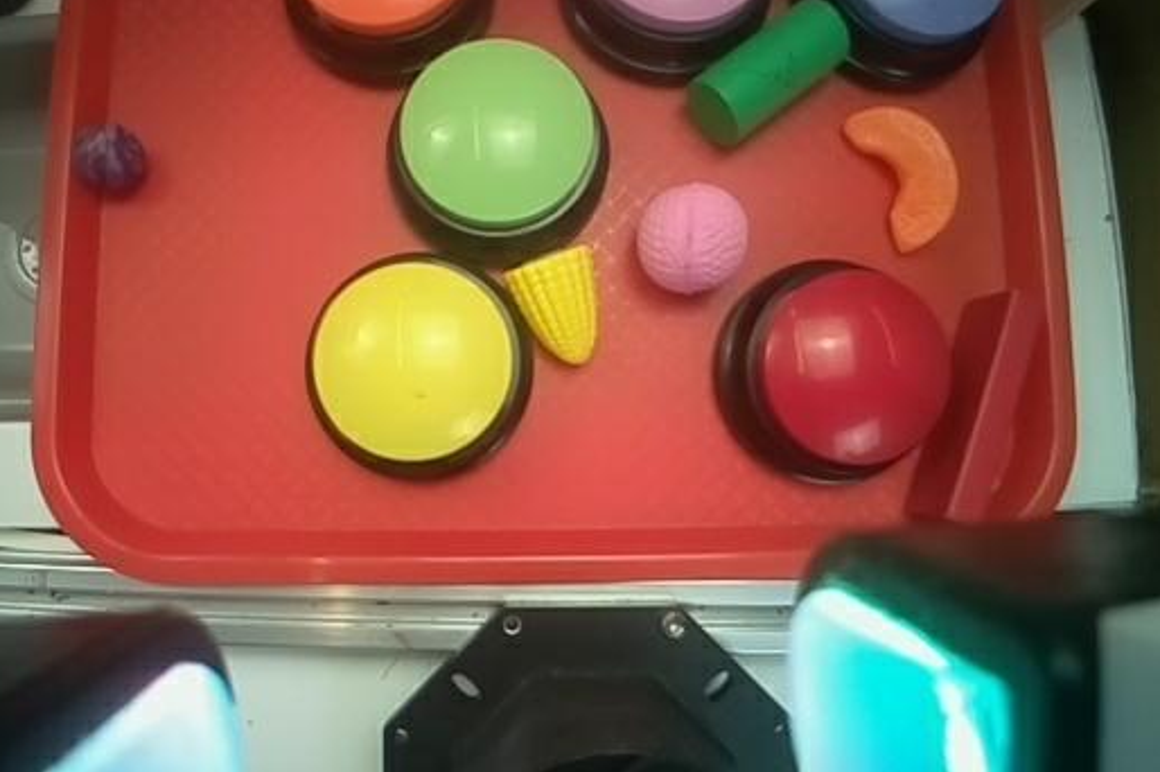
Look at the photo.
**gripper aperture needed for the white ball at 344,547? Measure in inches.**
I can't answer that: there isn't a white ball in the photo.

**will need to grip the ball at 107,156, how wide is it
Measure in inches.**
My estimate is 1.1 inches.

